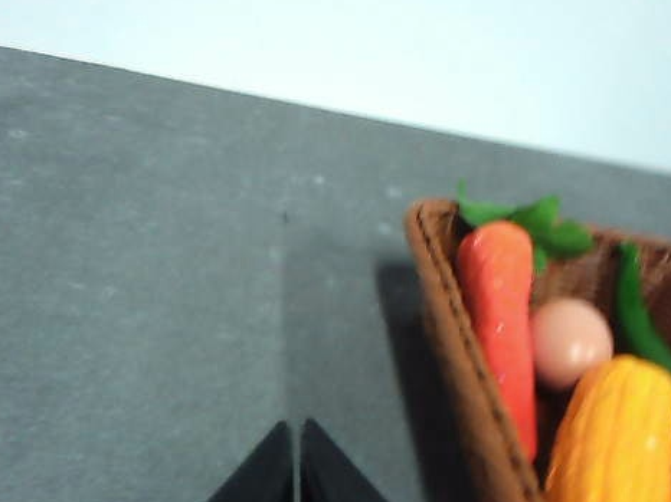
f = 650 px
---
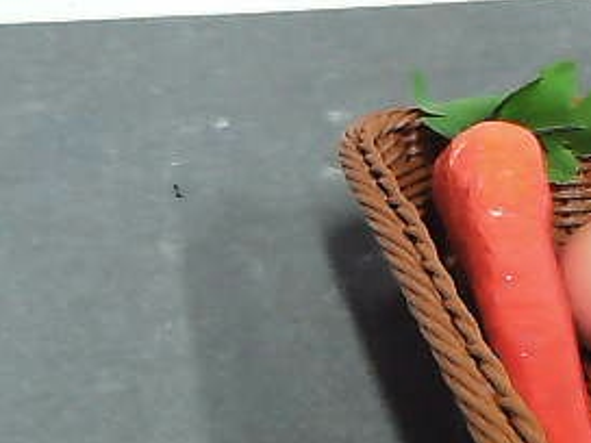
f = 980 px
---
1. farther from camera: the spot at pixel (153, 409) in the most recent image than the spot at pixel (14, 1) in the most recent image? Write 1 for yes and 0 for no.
0
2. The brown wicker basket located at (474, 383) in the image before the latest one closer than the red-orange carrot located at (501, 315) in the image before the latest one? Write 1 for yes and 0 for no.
1
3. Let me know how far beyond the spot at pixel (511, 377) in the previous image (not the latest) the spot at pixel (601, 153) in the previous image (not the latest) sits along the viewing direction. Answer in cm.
~47.9 cm
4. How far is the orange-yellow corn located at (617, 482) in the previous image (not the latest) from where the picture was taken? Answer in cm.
~24.1 cm
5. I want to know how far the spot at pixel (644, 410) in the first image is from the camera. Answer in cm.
~27.4 cm
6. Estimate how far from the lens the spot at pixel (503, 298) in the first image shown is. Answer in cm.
~33.6 cm
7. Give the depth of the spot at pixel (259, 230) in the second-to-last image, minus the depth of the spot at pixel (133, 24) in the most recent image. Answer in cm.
-25.3 cm
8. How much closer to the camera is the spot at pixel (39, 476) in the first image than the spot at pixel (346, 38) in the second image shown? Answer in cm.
44.1 cm
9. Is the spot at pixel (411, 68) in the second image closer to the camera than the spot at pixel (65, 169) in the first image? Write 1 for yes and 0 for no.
0
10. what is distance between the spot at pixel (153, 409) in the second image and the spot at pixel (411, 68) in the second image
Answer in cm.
~36.0 cm
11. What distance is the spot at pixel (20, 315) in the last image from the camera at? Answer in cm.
~37.8 cm
